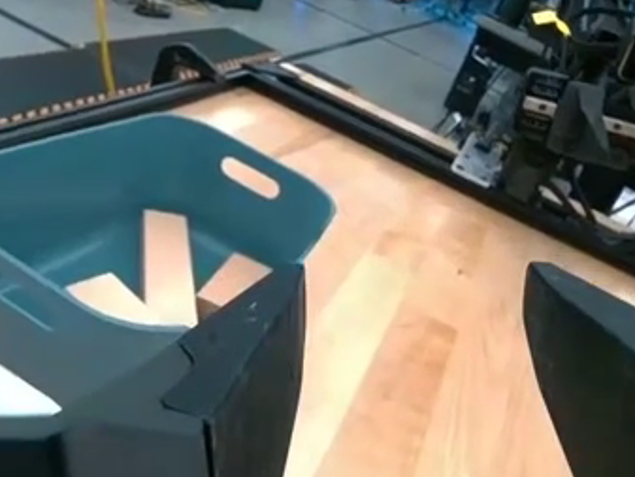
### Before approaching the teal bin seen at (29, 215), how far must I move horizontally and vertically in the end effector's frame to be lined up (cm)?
19.4 centimetres to the left, then 7.3 centimetres down.

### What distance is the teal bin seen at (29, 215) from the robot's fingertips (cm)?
Roughly 30.2 centimetres.

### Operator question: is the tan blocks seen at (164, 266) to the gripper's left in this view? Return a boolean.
True

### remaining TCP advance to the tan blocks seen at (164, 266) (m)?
Roughly 0.244 metres.

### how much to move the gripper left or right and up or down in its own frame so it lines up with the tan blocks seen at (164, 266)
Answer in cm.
12.9 centimetres to the left, then 11.7 centimetres down.

